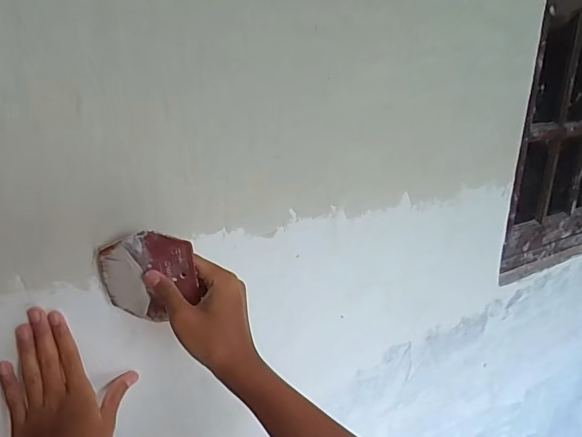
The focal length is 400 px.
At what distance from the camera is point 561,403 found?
48.19 inches

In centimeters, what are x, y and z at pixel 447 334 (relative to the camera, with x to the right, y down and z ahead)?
(30.2, 22.5, 78.9)

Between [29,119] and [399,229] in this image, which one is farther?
[399,229]

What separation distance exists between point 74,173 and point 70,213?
0.039m

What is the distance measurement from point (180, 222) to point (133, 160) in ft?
0.283

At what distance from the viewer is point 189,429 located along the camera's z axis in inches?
20.94

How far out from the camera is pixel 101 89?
0.360 meters

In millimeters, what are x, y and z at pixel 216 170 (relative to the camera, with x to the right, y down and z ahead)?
(-85, -54, 450)

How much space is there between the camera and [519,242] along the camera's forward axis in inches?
35.81

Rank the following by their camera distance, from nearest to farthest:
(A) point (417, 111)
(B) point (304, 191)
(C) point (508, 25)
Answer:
1. (B) point (304, 191)
2. (A) point (417, 111)
3. (C) point (508, 25)

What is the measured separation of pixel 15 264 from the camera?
36.2cm

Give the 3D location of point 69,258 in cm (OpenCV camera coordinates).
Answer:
(-21.8, 3.9, 38.7)

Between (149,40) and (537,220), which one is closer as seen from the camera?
(149,40)

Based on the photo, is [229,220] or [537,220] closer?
[229,220]

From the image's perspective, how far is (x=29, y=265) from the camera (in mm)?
369

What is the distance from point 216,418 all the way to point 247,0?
521 millimetres

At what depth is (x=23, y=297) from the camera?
0.375 metres

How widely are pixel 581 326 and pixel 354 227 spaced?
0.954 metres

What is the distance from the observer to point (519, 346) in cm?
96.5

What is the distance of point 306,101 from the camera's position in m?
0.497

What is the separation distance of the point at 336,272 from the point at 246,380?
0.272 metres

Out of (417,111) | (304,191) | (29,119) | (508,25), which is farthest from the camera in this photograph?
(508,25)

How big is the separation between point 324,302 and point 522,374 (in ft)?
2.408
